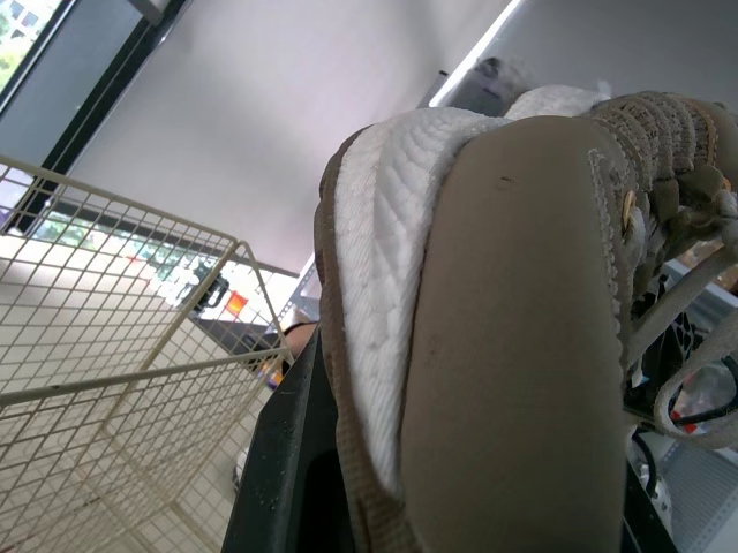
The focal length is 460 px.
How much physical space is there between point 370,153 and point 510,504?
0.05 meters

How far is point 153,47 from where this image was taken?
0.83 metres

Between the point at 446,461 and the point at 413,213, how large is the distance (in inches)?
1.34

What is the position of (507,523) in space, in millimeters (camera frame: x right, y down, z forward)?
(15, 28, 51)

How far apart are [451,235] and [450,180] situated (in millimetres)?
13

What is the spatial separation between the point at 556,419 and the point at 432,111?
0.205 ft

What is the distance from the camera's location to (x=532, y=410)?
55 millimetres

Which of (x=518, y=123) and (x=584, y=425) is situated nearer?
(x=584, y=425)

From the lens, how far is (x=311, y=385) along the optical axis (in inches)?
2.60

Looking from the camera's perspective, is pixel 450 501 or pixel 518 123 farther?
pixel 518 123

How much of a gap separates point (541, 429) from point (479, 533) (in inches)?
0.55

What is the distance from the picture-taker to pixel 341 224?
68mm

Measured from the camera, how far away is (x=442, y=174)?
7.4 centimetres

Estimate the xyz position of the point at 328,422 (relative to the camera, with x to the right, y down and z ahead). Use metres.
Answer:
(-0.007, 0.021, 0.064)

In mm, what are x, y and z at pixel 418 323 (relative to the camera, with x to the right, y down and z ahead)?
(6, 7, 61)

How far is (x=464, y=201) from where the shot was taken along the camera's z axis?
0.07 meters

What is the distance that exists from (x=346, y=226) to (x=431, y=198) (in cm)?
1.4

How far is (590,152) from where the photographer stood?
7.8cm

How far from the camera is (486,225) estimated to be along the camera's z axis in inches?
2.49

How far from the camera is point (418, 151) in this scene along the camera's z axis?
0.252 feet
